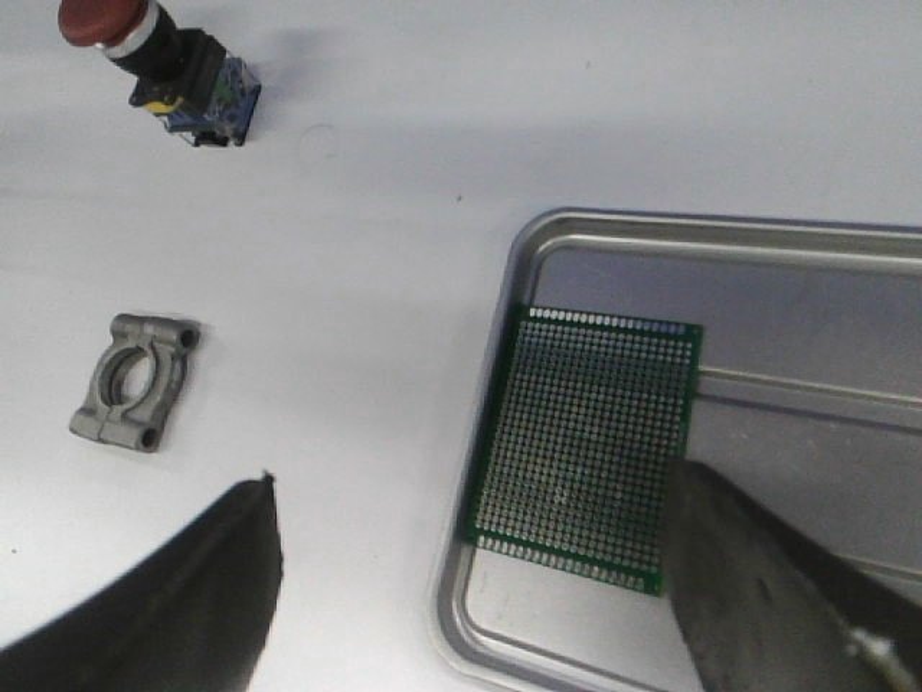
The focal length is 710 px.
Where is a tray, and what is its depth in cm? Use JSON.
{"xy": [808, 309], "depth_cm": 21.1}
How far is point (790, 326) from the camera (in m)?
0.211
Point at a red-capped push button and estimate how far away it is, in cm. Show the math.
Location: (88, 22)
Endpoints: (59, 23), (139, 23)
Apparent size = 139 - 59 = 80 px
Real size ≈ 3.0 cm
Depth = focal length × real size / apparent size = 710 × 3.0 / 80 = 26.6 cm
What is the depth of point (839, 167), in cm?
22.4
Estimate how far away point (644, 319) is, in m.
0.227
